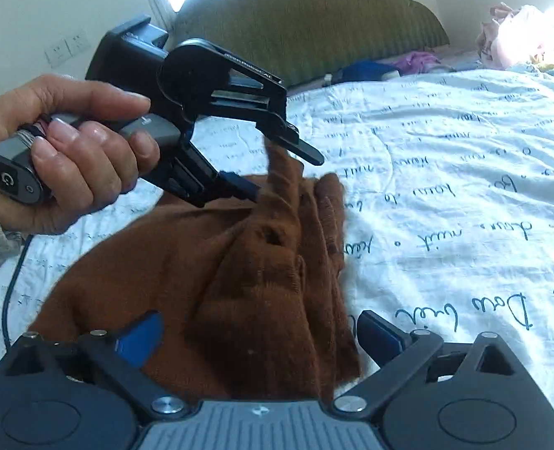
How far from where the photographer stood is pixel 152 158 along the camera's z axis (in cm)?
17.9

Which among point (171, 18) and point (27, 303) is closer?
point (27, 303)

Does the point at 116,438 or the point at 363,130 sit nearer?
the point at 116,438

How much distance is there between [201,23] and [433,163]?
1129 mm

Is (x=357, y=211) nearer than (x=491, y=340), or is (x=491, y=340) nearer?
(x=491, y=340)

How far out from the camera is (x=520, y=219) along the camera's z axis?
18.2 centimetres

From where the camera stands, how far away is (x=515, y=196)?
204mm

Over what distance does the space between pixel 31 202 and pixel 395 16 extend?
196.2cm

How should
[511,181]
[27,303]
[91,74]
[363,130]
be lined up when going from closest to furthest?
[91,74]
[511,181]
[27,303]
[363,130]

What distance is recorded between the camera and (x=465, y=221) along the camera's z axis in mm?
204

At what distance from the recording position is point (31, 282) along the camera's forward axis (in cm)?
35.0

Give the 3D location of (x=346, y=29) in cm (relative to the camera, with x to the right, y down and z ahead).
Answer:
(35.9, -98.1, 132.1)

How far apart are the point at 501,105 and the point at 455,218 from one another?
0.310 m

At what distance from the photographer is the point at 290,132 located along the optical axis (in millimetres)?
222

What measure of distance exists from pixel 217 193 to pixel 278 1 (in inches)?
50.87

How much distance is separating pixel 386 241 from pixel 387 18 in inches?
69.83

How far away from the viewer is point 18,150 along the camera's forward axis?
11.4cm

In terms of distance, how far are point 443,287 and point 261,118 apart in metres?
0.165

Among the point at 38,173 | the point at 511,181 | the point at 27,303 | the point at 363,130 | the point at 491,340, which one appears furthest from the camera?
the point at 363,130

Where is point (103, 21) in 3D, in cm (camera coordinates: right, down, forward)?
(-65.6, -80.5, 87.9)

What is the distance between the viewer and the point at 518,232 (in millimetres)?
173

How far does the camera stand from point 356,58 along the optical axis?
4.611 feet

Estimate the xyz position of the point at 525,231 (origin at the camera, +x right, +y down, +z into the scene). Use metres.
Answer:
(0.179, 0.002, 0.171)
